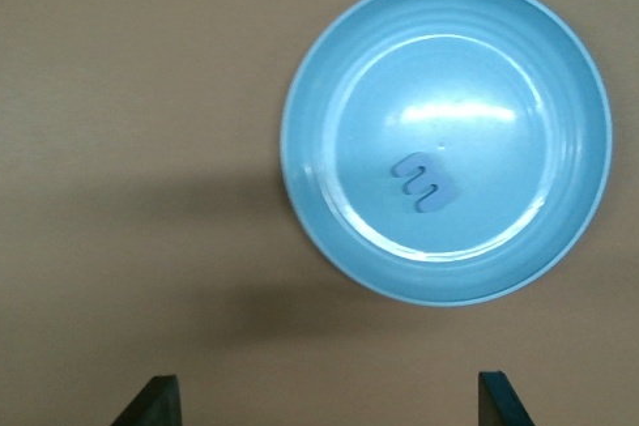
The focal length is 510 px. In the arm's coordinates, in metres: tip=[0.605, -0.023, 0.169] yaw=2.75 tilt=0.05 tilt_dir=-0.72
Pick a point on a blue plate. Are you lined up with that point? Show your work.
Blue plate: pixel (336, 76)
Where the gripper would land: (355, 267)
Gap right in the image ≈ -0.011 m
Gap up in the image ≈ 0.118 m
Image right, in the arm's axes = (cos(yaw), sin(yaw)) = (cos(2.75), sin(2.75)) = (-0.924, 0.382)
Image up, in the arm's axes = (-sin(yaw), cos(yaw)) = (-0.382, -0.924)
Move = gap right × image right + gap up × image up = -0.011 × (-0.924, 0.382) + 0.118 × (-0.382, -0.924) = (-0.035, -0.113) m
Goal = tip + move = (0.605, -0.023) + (-0.035, -0.113) = (0.570, -0.136) m
Distance to move = √((-0.035)² + (-0.113)²) = 0.118 m
Lined up (within 0.02 m)? 0.118 ≥ 0.02, so no
